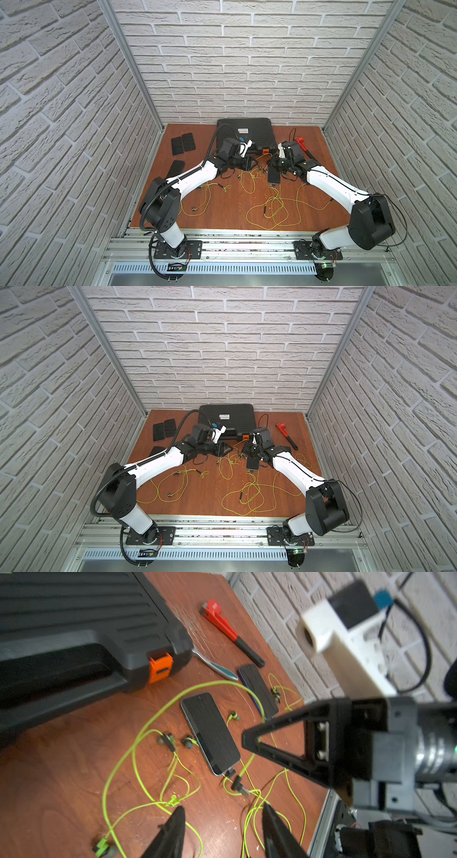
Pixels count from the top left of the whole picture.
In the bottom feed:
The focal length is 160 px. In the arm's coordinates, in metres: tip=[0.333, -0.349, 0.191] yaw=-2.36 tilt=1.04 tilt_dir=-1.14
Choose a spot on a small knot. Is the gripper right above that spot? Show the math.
Small knot: at (173, 802)
Where the gripper would land: (164, 808)
Error right in the picture ≈ 0.011 m
Error up in the picture ≈ 0.006 m
Picture right, in the arm's axes = (cos(yaw), sin(yaw)) = (cos(-2.36), sin(-2.36)) = (-0.710, -0.704)
Picture up, in the arm's axes = (-sin(yaw), cos(yaw)) = (0.704, -0.710)
Move = error right × picture right + error up × picture up = 0.011 × (-0.710, -0.704) + 0.006 × (0.704, -0.710) = (-0.004, -0.012) m
New position = tip + move = (0.333, -0.349) + (-0.004, -0.012) = (0.329, -0.361) m
Length of the move = √((-0.004)² + (-0.012)²) = 0.013 m
Lined up (within 0.02 m)? 0.013 < 0.02, so yes
